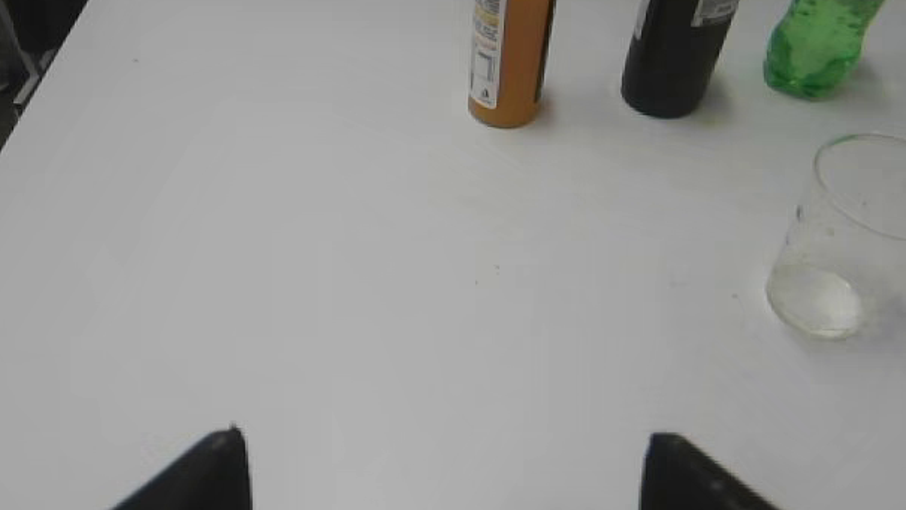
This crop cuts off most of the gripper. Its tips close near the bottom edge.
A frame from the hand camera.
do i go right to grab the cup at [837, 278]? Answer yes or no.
yes
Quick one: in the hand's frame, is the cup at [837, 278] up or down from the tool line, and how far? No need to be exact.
For the arm to point straight at the cup at [837, 278], its up/down shift in the end effector's frame is 5 cm down.
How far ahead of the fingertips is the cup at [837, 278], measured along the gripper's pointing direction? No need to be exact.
The axial distance from the jaws to the cup at [837, 278] is 23 cm.
